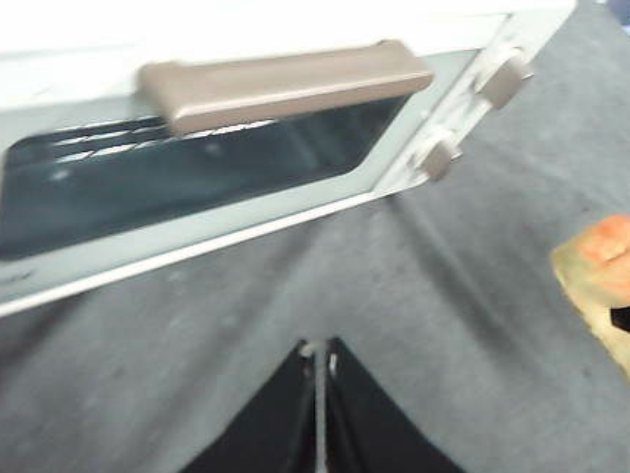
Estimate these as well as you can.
Does the spot at <3, 435> lie farther from the camera than the spot at <302, 381>? True or false? True.
For this image, determine the depth of the spot at <434, 387>. I need it in centimetres. Round it. 44 cm.
Roughly how far is the spot at <432, 27> from the spot at <434, 387> in the actual scene in centimetres? Round it. 24 cm.
What depth does the camera see the spot at <437, 133> at in centimetres? Round it. 44 cm.
Of the two, the spot at <142, 343> and the spot at <432, 27>, which one is farther back? The spot at <142, 343>.
